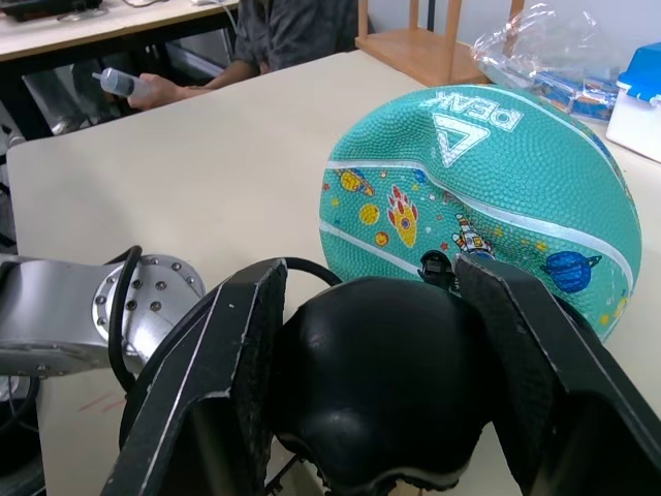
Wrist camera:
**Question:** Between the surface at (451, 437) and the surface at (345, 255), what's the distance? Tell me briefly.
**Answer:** About 19.3 centimeters, straight-line.

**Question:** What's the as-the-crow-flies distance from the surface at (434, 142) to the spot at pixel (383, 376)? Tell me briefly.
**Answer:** Somewhere around 14.9 centimeters.

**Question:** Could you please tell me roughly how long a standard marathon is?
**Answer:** About 42 kilometres

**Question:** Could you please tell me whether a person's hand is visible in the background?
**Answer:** Yes, a hand can be seen in the background.

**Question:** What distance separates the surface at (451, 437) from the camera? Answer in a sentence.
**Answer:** I'd say 6.6 centimeters.

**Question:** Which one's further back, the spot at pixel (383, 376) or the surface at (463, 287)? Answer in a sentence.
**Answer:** The surface at (463, 287) sits farther back.

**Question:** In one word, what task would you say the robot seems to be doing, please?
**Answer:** Grasping

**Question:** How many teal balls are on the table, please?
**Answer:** Just one

